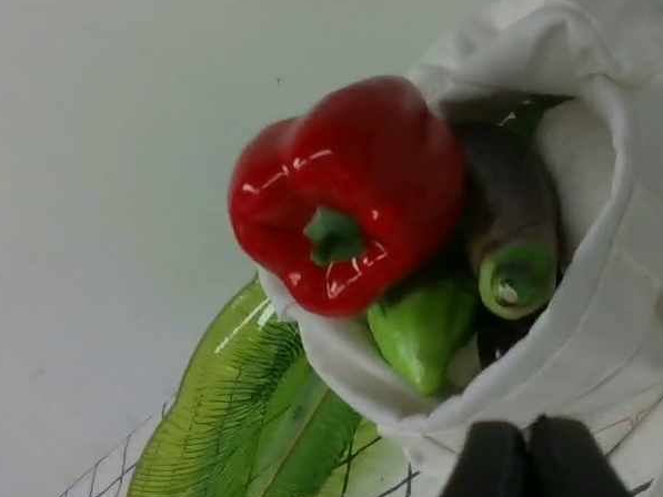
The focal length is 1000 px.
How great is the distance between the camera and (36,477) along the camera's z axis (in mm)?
772

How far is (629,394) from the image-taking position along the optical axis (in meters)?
0.340

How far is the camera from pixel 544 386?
1.105ft

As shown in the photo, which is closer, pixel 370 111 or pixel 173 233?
pixel 370 111

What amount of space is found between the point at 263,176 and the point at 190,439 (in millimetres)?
236

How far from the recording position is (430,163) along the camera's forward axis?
0.361 m

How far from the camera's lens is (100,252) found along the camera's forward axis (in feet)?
2.045

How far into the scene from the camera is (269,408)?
550 mm

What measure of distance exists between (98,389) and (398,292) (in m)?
0.389

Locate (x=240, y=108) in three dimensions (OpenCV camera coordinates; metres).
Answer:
(-0.048, -0.076, 0.552)

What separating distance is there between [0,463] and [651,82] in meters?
0.570

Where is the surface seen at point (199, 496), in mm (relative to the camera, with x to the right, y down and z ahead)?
(-66, 126, 531)

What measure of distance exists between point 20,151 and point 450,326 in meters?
0.308

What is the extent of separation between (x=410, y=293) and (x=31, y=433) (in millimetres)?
450

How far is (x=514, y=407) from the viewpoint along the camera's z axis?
0.340m

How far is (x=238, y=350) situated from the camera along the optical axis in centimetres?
56.1

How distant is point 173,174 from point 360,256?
0.246 metres

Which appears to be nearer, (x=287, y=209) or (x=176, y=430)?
(x=287, y=209)

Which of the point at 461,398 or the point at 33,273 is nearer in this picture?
the point at 461,398

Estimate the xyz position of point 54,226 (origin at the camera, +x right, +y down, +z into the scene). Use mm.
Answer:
(-158, -13, 611)

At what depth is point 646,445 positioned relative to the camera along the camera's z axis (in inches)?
13.32
